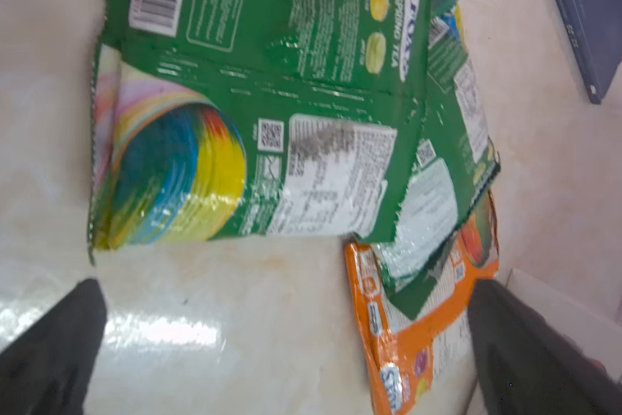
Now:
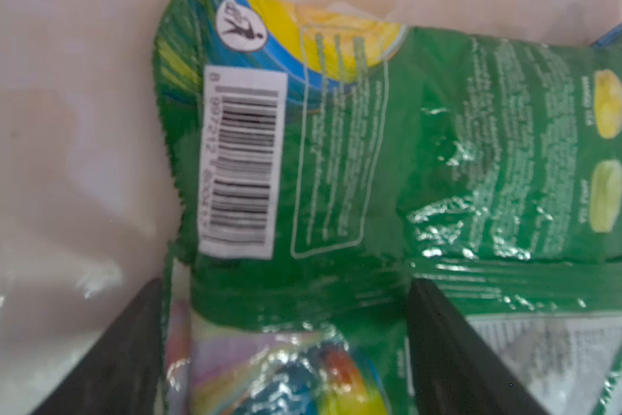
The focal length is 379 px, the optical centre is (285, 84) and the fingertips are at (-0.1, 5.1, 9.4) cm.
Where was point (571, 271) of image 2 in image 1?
[357, 95]
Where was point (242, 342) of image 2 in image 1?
[154, 84]
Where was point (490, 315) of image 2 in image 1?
[310, 115]
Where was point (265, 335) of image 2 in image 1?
[169, 82]
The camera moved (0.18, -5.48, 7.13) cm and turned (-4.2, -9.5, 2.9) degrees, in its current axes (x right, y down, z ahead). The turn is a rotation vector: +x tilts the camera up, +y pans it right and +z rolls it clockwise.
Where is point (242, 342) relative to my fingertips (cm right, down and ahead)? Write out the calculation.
In image 1: (154, 84)
Lens distortion: small
Corrected for the turn = (154, 84) rotated by (4.2, 9.5, -2.9) degrees = (220, 62)
Disparity in y = 62 - 342 = -280 px
Pixels from centre = 62 - 84 = -22 px
Depth = (focal length × move down - pixels from centre × move ahead) / disparity = (379 × (-5.48) - (-22) × 7.13) / (-280) = (-2076.92 - (-156.86)) / (-280) = -1920.06 / (-280) = 6.9 cm
Right of the camera ≈ -0.8 cm
Down from the camera ≈ 4.4 cm
Offset = (right, down, depth) - fingertips = (-0.8, 4.4, 6.9) - (-0.1, 5.1, 9.4) = (-0.7, -0.7, -2.5) cm
Is that point where the fingertips would close? maybe
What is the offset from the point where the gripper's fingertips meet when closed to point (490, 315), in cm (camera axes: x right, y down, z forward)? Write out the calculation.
In image 1: (310, 115)
Lens distortion: small
Corrected for the turn = (310, 115) rotated by (4.2, 9.5, -2.9) degrees = (375, 85)
Disparity in y = 85 - 315 = -230 px
Pixels from centre = 85 - 84 = 1 px
Depth = (focal length × move down - pixels from centre × move ahead) / disparity = (379 × (-5.48) - 1 × 7.13) / (-230) = (-2076.92 - 7.13) / (-230) = -2084.05 / (-230) = 9.1 cm
Right of the camera ≈ 5.0 cm
Down from the camera ≈ 5.2 cm
Offset = (right, down, depth) - fingertips = (5.0, 5.2, 9.1) - (-0.1, 5.1, 9.4) = (5.1, 0.1, -0.3) cm
Is that point where the fingertips would close? no
